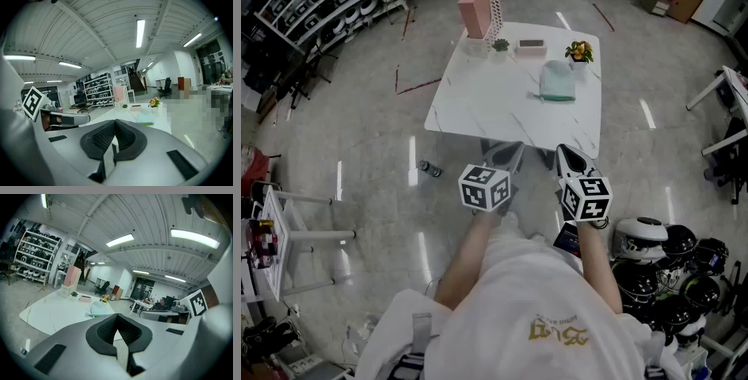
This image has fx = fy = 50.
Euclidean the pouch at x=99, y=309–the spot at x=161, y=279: 495 cm.
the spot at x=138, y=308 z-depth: 287 cm.
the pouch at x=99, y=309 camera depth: 48 cm.
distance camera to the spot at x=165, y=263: 211 cm.
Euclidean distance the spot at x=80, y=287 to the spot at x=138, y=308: 377 cm.
